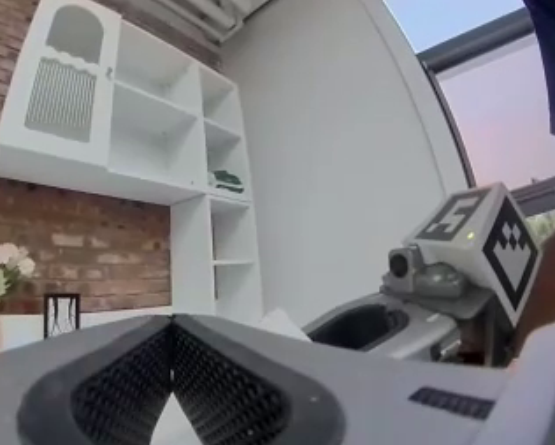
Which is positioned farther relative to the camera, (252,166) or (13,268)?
(252,166)

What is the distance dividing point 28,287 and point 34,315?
121mm

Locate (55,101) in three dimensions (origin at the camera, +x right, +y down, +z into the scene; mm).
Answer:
(-586, -328, 500)

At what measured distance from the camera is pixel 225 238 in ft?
4.28

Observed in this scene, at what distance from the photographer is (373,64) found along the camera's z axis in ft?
4.41

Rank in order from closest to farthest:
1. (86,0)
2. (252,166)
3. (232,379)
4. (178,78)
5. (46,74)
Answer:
(232,379)
(46,74)
(86,0)
(178,78)
(252,166)

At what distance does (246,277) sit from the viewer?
3.987ft

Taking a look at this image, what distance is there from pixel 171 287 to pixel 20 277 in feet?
2.28

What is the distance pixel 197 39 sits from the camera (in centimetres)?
169.7

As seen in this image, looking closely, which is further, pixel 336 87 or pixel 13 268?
pixel 336 87

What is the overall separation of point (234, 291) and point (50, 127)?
3.296ft

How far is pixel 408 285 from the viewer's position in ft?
0.68

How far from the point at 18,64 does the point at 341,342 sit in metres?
0.90

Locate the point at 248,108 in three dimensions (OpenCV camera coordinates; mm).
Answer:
(-162, -764, 1710)

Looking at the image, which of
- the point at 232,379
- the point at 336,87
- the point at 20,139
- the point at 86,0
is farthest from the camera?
the point at 336,87

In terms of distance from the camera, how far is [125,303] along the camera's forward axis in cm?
94.9

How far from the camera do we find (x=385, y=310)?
21.3 cm

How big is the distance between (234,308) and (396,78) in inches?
53.85

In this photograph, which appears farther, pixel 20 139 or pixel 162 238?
pixel 162 238

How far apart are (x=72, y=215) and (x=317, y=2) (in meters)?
1.93

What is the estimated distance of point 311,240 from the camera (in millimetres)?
1454

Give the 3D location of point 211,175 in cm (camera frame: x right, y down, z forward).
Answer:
(-26.8, -19.8, 108.8)

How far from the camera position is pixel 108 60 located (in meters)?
0.66
